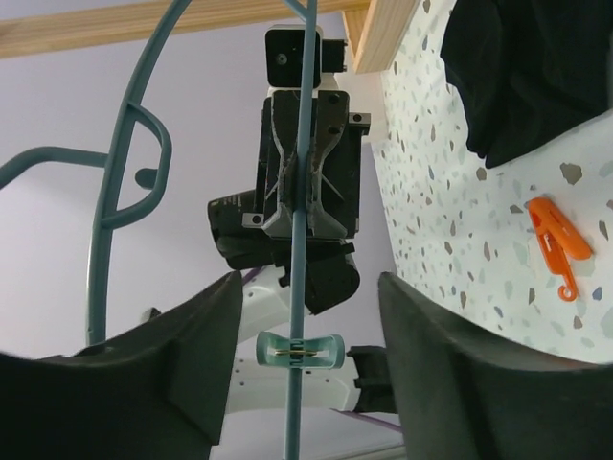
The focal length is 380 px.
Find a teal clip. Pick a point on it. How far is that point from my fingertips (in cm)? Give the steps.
Where the fingertips would meet: at (310, 281), depth ≈ 14.9 cm
Teal clip: at (275, 350), depth ≈ 14.8 cm
Ahead = object depth - fingertip depth = 14.8 - 14.9 = -0.1 cm
Right of the fingertips ≈ -1.4 cm
Down from the fingertips ≈ 2.7 cm
Total distance = √(ahead² + right² + down²) = √((-0.1)² + (-1.4)² + 2.7²) = 3.0 cm
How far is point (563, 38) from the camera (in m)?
0.218
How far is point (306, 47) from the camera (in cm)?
22.5
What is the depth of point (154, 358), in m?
0.069
